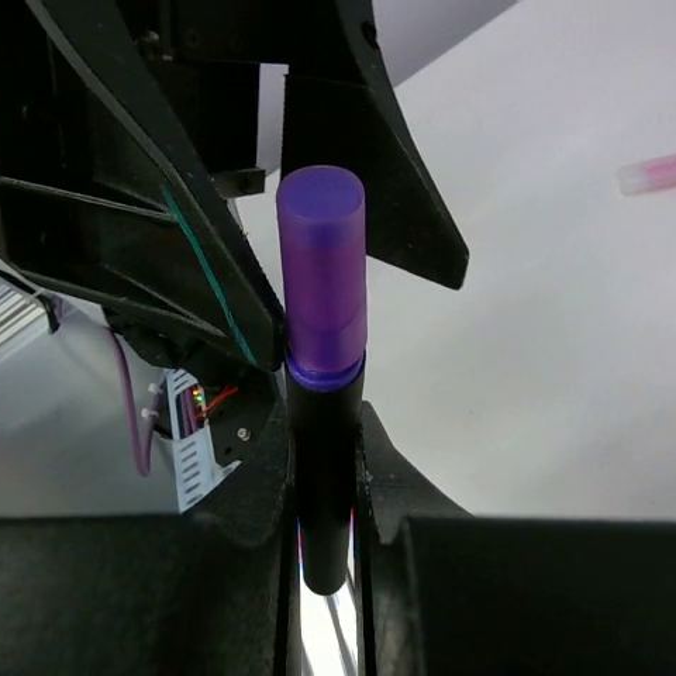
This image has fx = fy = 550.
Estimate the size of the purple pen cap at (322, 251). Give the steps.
Real span ≈ 4.1 cm
Edge pixels: (319, 166), (327, 388)
Span in the image = √((327 - 319)² + (388 - 166)²) = 222 px
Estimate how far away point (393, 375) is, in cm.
43.5
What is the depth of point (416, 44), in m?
0.67
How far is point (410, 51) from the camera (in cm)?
67.4
